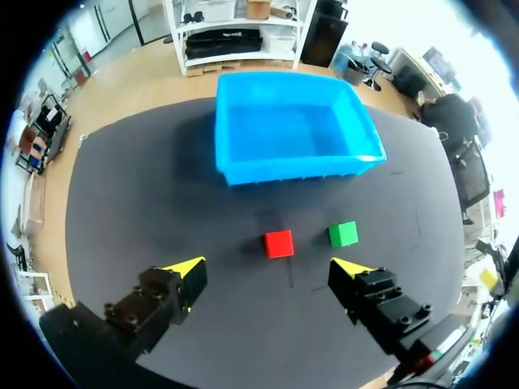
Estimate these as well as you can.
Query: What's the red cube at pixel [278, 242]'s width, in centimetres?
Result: 3.1 cm
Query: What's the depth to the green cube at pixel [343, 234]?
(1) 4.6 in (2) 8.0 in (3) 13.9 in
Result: 2
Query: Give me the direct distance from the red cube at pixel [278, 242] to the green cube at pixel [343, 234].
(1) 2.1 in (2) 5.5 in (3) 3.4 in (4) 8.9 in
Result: 3
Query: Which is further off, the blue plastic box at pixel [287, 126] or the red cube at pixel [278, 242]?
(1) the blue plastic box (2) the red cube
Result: 1
